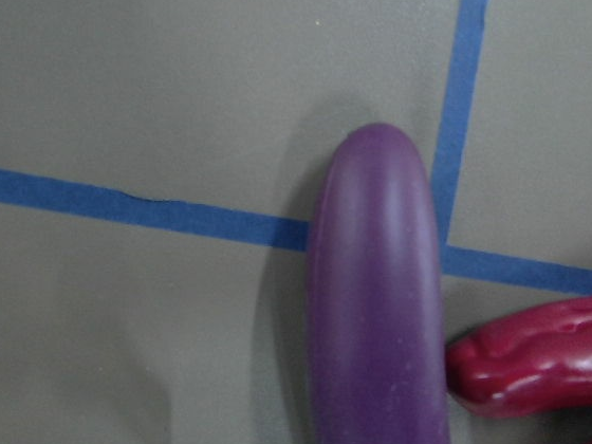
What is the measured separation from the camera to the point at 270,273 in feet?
0.522

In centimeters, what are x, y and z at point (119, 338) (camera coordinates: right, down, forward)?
(-5.5, 3.7, 15.5)

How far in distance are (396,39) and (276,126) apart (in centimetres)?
4.8

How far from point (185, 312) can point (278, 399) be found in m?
0.043

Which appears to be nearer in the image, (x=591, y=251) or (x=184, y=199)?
(x=184, y=199)

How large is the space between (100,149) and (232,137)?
40 mm

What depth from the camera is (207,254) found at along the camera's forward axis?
15.6cm

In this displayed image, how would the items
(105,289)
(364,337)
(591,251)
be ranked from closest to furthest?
(364,337) < (105,289) < (591,251)

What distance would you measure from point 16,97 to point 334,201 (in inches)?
3.87

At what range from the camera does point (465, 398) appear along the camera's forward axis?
15.0 centimetres

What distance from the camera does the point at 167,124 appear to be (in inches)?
5.92

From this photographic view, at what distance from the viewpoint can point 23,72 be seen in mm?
144

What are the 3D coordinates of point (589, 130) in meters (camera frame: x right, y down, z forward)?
(0.102, -0.032, 0.169)

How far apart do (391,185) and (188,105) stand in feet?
0.219

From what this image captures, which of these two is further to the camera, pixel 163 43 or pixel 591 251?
pixel 591 251

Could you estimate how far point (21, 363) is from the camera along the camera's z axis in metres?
0.152

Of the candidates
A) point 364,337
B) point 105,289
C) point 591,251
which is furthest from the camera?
point 591,251

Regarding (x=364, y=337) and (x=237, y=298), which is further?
(x=237, y=298)

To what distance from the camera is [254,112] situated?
0.504 feet

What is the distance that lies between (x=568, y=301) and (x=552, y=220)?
0.028 meters

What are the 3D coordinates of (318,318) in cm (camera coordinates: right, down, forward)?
(0.6, 2.8, 14.0)

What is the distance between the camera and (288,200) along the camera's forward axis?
0.158 meters

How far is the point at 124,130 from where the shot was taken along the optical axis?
149 mm
